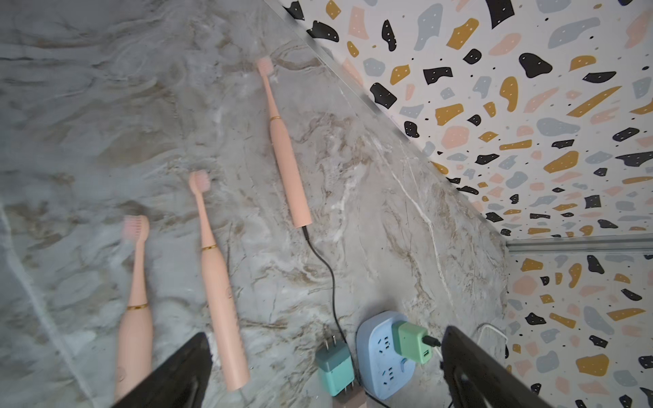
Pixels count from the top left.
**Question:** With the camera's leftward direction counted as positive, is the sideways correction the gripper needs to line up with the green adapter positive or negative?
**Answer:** Negative.

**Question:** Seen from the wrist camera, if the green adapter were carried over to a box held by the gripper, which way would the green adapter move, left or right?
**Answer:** Left.

